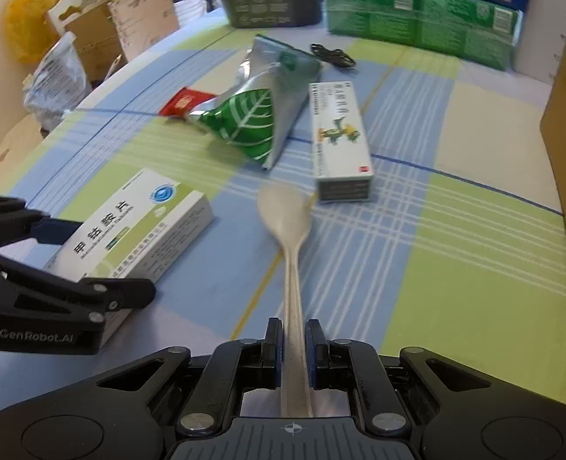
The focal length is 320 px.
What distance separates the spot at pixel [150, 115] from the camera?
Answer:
33.9 centimetres.
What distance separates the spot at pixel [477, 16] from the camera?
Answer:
29.0 centimetres.
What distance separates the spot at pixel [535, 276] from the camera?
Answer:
16.7 centimetres.
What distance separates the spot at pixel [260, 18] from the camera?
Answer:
45.1 centimetres.
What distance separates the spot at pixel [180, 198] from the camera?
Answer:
21.0 centimetres.
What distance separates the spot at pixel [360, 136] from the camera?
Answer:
22.5 centimetres.
